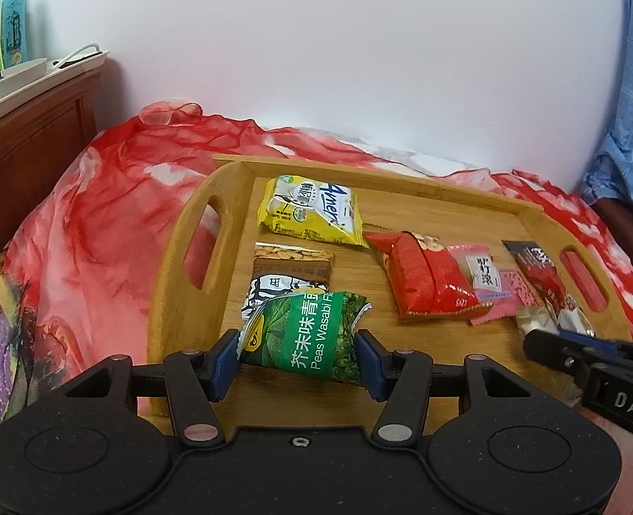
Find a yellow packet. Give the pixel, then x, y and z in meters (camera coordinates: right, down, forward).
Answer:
[311, 210], at (-0.003, -0.034, 0.239)

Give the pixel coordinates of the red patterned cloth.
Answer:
(102, 208)

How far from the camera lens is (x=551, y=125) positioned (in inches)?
19.46

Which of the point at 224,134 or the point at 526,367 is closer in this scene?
the point at 526,367

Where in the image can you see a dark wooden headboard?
(14, 150)

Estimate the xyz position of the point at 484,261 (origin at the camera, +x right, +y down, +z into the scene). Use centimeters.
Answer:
(12.2, 0.3, 21.9)

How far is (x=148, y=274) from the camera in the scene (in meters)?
0.205

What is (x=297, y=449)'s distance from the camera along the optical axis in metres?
0.056

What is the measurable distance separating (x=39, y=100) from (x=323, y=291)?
1.267 feet

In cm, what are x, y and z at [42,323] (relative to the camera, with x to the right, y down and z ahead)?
(-17.7, 4.3, 15.7)

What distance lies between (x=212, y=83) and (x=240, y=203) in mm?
326

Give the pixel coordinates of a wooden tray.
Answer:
[196, 225]

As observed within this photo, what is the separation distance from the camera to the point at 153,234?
0.782 ft

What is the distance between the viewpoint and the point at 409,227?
28.1cm

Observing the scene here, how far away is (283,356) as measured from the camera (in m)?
0.140

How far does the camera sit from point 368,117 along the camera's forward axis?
510 millimetres

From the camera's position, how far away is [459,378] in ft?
0.298

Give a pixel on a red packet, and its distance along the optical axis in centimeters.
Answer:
(417, 279), 18.6 centimeters

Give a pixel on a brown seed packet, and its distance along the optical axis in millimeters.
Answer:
(291,265), 203 millimeters

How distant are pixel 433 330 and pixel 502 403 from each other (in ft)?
0.453

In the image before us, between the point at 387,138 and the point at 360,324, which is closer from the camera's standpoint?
the point at 360,324

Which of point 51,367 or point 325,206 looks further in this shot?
point 325,206

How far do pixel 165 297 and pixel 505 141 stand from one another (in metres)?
0.623
